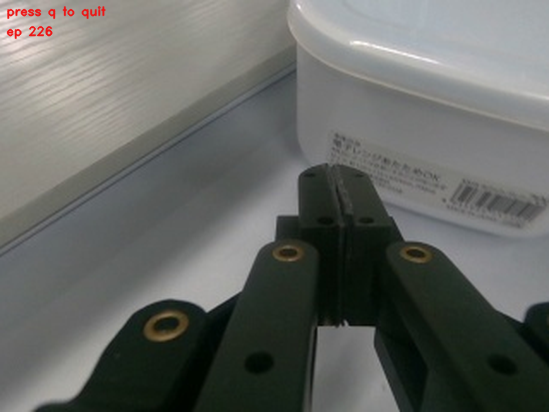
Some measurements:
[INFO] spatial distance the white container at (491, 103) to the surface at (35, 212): 13.7 centimeters
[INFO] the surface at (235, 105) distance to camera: 16.7 centimeters
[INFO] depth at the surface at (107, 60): 16.4 centimeters
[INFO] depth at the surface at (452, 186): 11.2 centimeters
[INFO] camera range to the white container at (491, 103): 8.2 centimeters
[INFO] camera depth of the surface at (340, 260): 8.1 centimeters
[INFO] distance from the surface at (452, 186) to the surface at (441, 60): 4.2 centimeters
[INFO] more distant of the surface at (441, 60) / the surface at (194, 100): the surface at (194, 100)
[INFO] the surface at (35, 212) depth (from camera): 12.6 centimeters
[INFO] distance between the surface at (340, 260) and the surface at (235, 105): 10.8 centimeters
